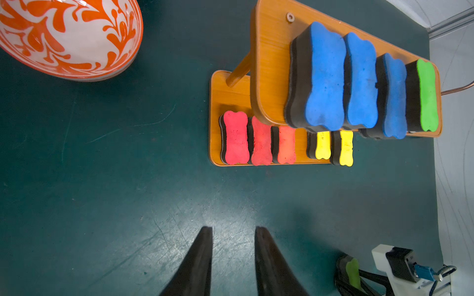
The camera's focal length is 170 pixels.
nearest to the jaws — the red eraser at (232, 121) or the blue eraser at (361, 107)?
the blue eraser

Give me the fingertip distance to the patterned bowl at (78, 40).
247 mm

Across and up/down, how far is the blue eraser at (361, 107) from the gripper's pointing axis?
right: 98 mm and up: 54 mm

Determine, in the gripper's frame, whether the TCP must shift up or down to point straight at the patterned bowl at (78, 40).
up

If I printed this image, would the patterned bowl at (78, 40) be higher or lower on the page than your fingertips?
higher

